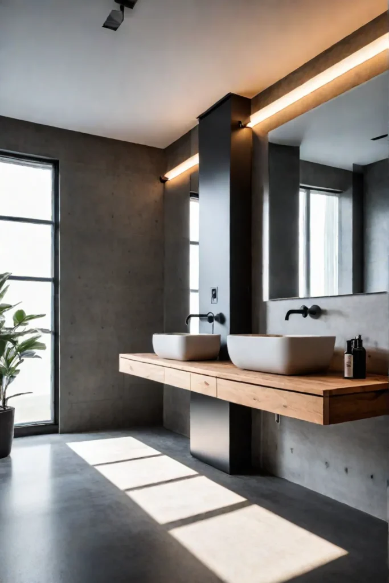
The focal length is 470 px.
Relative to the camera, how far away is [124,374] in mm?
4668

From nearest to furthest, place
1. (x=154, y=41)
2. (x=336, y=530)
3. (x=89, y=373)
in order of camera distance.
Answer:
(x=336, y=530) → (x=154, y=41) → (x=89, y=373)

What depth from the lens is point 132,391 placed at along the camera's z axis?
15.4 feet

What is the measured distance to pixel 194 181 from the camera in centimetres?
430

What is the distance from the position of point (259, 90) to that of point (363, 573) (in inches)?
124

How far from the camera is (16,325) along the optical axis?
378cm

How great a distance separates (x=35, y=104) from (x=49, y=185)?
2.58 feet

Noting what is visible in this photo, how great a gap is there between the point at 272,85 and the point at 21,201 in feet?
8.00

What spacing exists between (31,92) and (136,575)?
342cm

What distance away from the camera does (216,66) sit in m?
3.25

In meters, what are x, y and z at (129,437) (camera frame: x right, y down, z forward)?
(-0.59, 1.33, 4.25)

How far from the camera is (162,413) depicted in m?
4.82

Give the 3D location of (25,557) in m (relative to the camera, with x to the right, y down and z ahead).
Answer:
(-0.76, 1.20, 2.11)

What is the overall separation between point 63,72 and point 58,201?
4.33ft

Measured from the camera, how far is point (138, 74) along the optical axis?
3.41 meters

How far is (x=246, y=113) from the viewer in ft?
11.9

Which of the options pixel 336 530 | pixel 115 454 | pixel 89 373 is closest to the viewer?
pixel 336 530

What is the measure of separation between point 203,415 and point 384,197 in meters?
2.05

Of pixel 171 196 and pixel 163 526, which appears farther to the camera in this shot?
pixel 171 196

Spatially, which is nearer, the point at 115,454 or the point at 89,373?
the point at 115,454

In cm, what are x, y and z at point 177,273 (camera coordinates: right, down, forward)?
(-16, -18, 461)

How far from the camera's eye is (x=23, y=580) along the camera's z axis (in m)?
1.93

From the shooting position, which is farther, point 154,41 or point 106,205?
point 106,205
